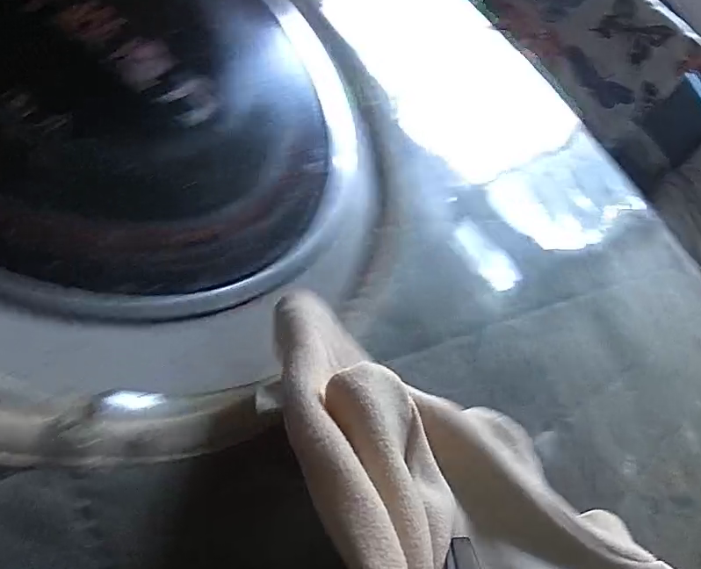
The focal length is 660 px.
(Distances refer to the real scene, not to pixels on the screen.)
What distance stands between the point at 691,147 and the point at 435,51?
6.118ft

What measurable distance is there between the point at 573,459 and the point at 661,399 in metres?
0.163

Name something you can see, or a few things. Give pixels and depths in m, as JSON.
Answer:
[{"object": "large round metal basin", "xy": [55, 101], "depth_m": 0.197}, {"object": "cream cloth", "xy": [381, 479], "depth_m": 0.132}, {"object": "glossy worktop", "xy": [547, 303], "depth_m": 0.358}]

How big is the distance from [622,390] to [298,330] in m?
0.292

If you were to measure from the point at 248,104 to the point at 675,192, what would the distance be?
2014 millimetres

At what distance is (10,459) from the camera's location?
135 mm

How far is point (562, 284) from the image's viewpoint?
385 mm

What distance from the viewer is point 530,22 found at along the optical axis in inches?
64.17

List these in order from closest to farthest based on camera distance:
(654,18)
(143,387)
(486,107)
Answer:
(143,387) < (486,107) < (654,18)

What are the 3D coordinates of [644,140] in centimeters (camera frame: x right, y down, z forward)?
(92.8, -49.4, 191.1)

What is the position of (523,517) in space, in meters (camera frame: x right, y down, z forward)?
(0.052, 0.069, 0.179)

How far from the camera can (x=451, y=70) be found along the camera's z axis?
42.3 cm

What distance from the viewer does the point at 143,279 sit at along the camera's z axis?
7.50 inches

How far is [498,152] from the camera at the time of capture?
1.345 ft

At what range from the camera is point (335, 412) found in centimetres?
14.0

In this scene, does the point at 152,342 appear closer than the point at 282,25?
Yes

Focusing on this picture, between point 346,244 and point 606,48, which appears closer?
point 346,244

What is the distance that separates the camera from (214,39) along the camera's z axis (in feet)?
0.884
